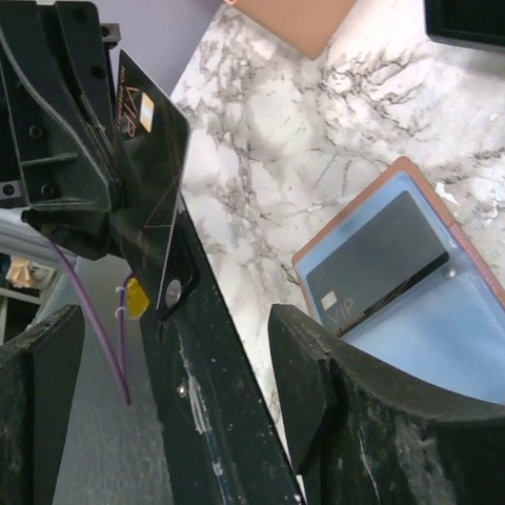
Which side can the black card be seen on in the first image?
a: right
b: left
a
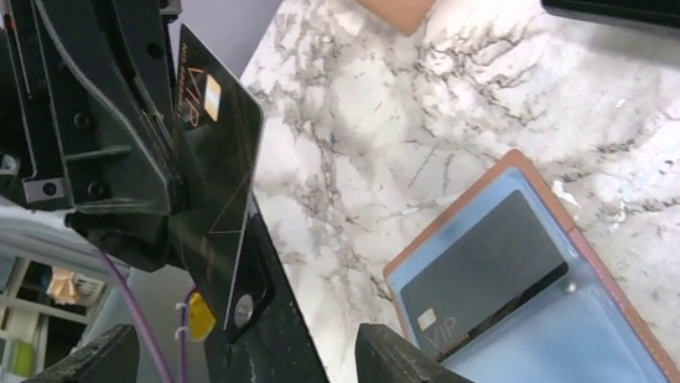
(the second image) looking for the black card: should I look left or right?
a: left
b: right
b
